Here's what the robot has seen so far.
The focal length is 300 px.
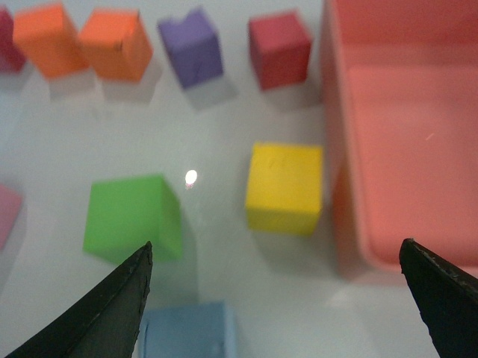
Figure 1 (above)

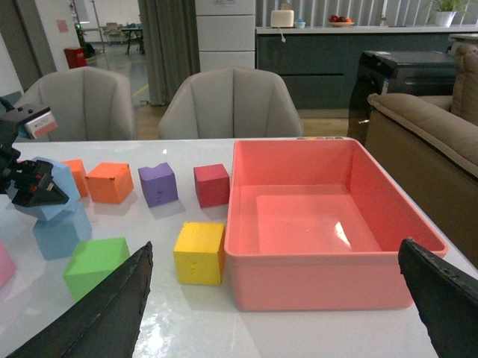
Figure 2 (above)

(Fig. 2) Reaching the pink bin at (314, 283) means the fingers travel 78 millimeters to the right, 204 millimeters down and 163 millimeters forward.
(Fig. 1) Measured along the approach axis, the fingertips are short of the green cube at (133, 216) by 117 millimeters.
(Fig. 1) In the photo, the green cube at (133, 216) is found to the left of the gripper.
